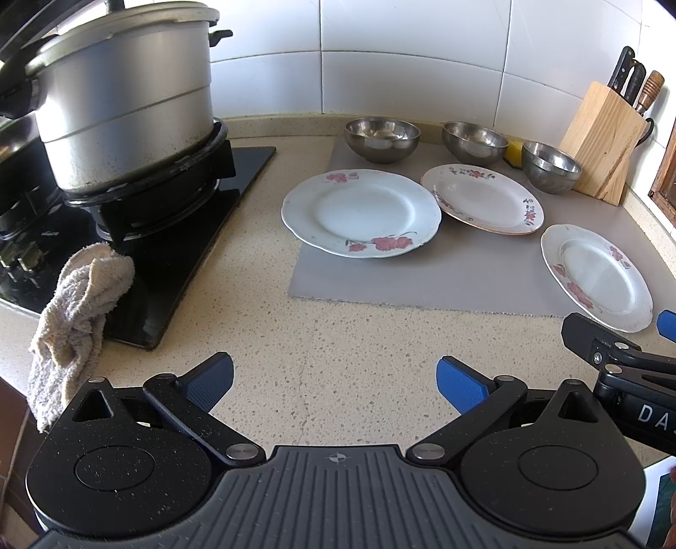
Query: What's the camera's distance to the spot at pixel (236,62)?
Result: 44.9 centimetres
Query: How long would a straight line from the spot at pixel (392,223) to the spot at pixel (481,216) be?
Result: 11.5 centimetres
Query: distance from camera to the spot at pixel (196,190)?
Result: 34.7 centimetres
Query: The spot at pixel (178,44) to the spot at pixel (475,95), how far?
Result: 47.8 centimetres
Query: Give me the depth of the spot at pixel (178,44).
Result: 21.8 centimetres
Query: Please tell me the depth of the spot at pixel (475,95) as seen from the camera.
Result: 44.7 centimetres
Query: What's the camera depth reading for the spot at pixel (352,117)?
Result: 50.6 centimetres
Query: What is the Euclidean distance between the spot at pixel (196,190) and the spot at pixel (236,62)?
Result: 30.6 centimetres
